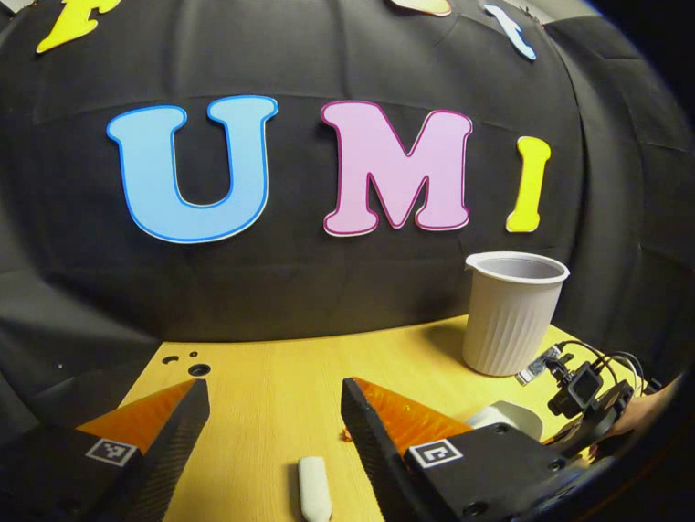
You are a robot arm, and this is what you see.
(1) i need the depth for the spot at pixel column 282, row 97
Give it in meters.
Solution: 0.460 m or so.
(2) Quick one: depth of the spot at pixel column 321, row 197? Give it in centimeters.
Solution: Depth: 56.3 cm.
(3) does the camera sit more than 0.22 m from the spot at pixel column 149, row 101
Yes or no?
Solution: yes
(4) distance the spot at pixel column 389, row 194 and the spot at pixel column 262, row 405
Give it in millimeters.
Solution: Straight line: 539 mm.
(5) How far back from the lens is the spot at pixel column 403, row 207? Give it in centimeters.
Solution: Looks like 62.1 cm.
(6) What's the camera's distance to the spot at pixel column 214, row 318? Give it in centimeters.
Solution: Depth: 59.7 cm.
